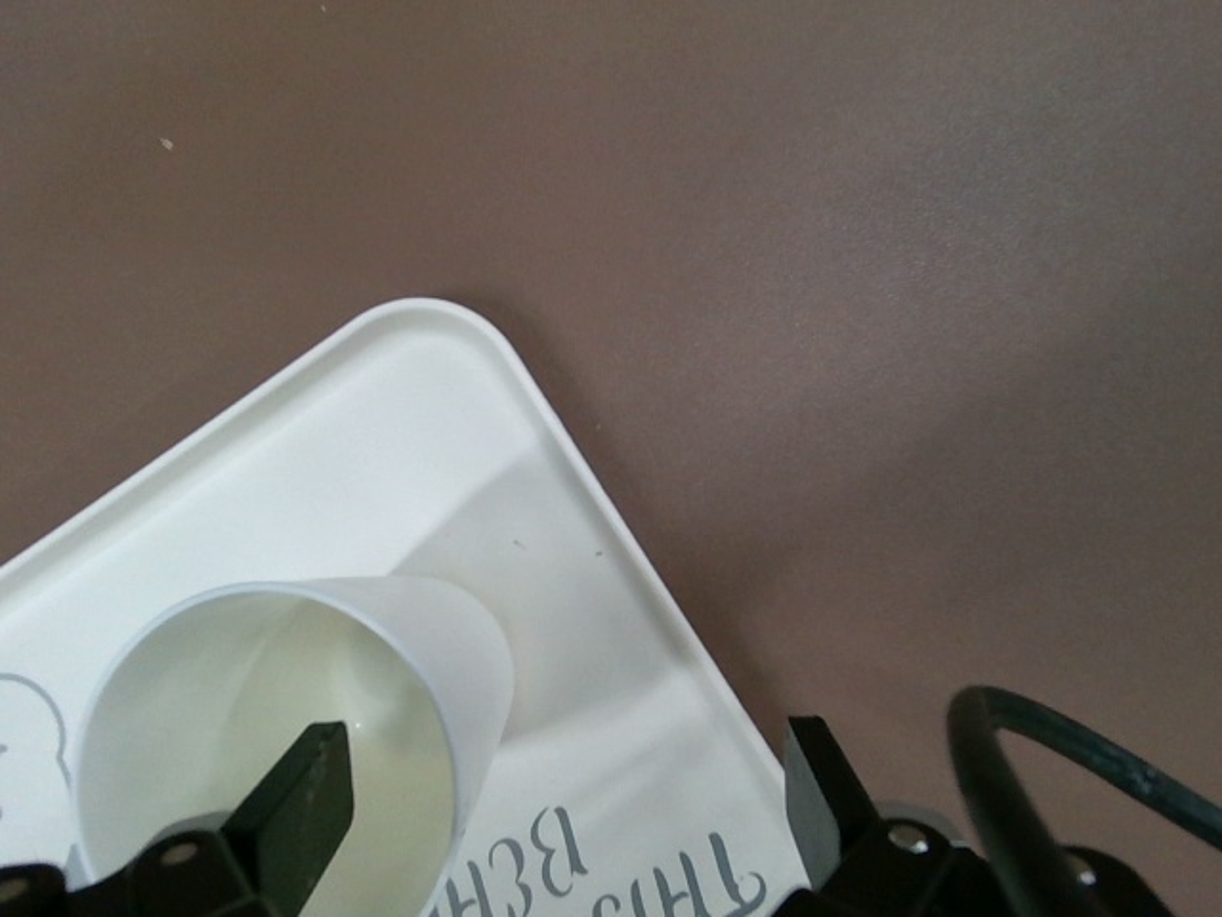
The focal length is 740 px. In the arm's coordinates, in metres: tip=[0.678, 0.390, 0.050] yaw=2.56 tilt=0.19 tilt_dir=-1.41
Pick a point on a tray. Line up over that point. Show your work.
Tray: pixel (405, 449)
Where the gripper would land: (598, 674)
Gap right in the image ~ -0.057 m
Gap up in the image ~ 0.064 m
Image right, in the arm's axes = (cos(yaw), sin(yaw)) = (cos(2.56), sin(2.56)) = (-0.836, 0.549)
Image up, in the arm's axes = (-sin(yaw), cos(yaw)) = (-0.549, -0.836)
Move = gap right * image right + gap up * image up = -0.057 * (-0.836, 0.549) + 0.064 * (-0.549, -0.836) = (0.013, -0.085) m
Goal = tip + move = (0.678, 0.390) + (0.013, -0.085) = (0.691, 0.305) m
Distance to move = sqrt(0.013**2 + (-0.085)**2) = 0.086 m
Lined up to begin with (within 0.02 m)? 0.086 >= 0.02, so no
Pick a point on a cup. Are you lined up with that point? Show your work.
Cup: pixel (180, 763)
Where the gripper would land: (598, 674)
Gap right in the image ~ -0.086 m
Gap up in the image ~ -0.007 m
Image right, in the arm's axes = (cos(yaw), sin(yaw)) = (cos(2.56), sin(2.56)) = (-0.836, 0.549)
Image up, in the arm's axes = (-sin(yaw), cos(yaw)) = (-0.549, -0.836)
Move = gap right * image right + gap up * image up = -0.086 * (-0.836, 0.549) + (-0.007) * (-0.549, -0.836) = (0.076, -0.041) m
Goal = tip + move = (0.678, 0.390) + (0.076, -0.041) = (0.754, 0.349) m
Distance to move = sqrt(0.076**2 + (-0.041)**2) = 0.086 m
Lined up (within 0.02 m)? 0.086 >= 0.02, so no
